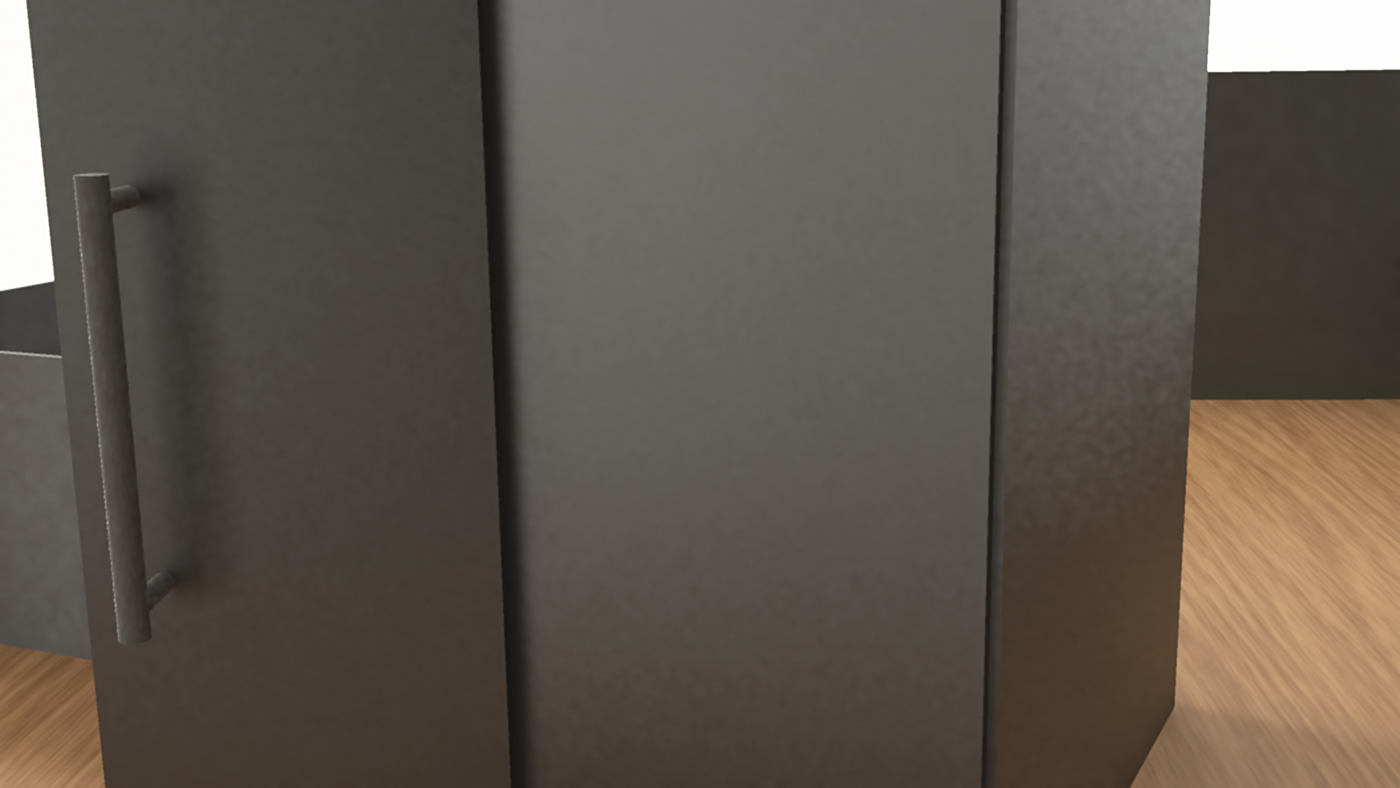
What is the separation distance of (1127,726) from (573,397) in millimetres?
308

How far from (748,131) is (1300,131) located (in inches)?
43.48

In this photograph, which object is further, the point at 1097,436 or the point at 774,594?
the point at 1097,436

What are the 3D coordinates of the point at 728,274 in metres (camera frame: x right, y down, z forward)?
(0.009, -0.039, 0.520)

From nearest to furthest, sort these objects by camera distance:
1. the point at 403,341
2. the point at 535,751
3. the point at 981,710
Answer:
the point at 981,710, the point at 403,341, the point at 535,751

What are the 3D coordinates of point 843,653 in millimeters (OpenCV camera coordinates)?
(47, 85, 528)

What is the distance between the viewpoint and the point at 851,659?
52.7 cm

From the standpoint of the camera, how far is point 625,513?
55.7cm

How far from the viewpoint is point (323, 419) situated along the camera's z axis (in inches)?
22.31

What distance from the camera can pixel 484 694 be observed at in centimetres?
58.7

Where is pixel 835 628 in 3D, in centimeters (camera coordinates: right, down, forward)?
(4.5, 7.7, 52.8)

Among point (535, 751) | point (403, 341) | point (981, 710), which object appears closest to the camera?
point (981, 710)

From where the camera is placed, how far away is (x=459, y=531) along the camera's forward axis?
0.574 meters

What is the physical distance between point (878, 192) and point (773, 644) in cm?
15.7

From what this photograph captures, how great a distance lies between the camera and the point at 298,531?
1.889 ft

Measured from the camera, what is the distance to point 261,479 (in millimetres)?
572

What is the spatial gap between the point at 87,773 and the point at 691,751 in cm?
34.1

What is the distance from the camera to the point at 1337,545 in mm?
1055

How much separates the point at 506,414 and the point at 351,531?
0.230 feet

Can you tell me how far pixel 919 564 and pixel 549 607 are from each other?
144 millimetres

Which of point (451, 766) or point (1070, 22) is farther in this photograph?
point (451, 766)

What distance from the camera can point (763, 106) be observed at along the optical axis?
1.650ft

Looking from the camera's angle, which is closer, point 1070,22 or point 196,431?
point 1070,22
